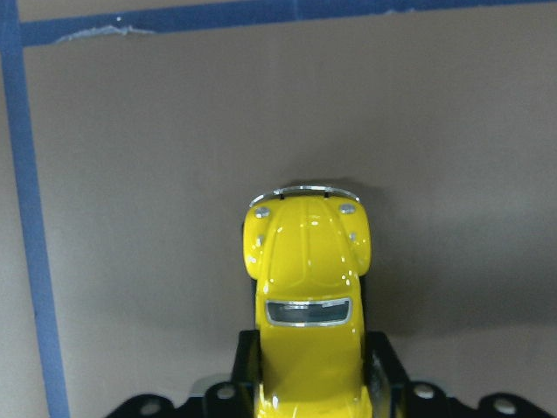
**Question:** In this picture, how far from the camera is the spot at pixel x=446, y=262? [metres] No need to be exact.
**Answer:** roughly 0.17 metres

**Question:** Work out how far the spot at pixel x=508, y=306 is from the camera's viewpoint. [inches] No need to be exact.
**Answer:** roughly 7 inches

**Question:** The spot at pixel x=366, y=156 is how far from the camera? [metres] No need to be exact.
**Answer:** roughly 0.17 metres

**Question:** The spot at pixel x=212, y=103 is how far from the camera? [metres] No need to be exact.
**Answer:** roughly 0.17 metres

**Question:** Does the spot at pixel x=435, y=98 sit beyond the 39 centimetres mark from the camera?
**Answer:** nope

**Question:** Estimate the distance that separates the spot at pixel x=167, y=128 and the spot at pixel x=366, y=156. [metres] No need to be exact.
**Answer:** roughly 0.08 metres

